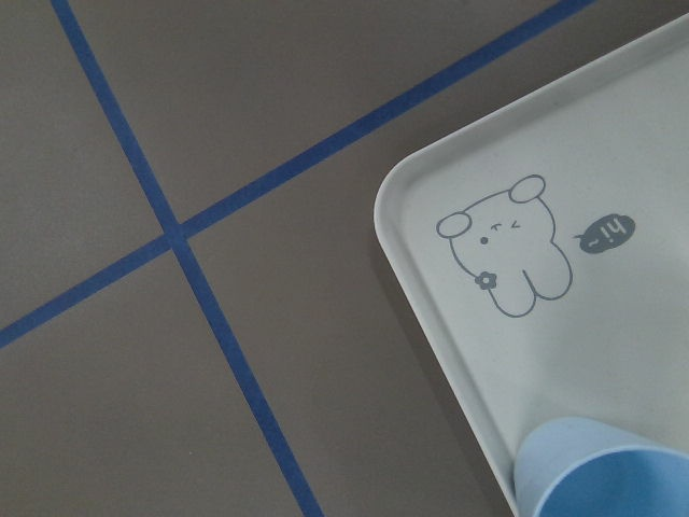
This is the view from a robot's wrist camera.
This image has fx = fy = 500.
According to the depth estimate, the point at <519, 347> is 25 centimeters from the camera.
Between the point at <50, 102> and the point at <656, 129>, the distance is 34 centimeters.
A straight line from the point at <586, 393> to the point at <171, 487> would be 23 centimeters long.
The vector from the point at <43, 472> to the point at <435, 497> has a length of 22 centimeters.
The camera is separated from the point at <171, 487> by 28 centimeters.
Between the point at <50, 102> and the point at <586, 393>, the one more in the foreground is the point at <586, 393>.
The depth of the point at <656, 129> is 25 centimeters.
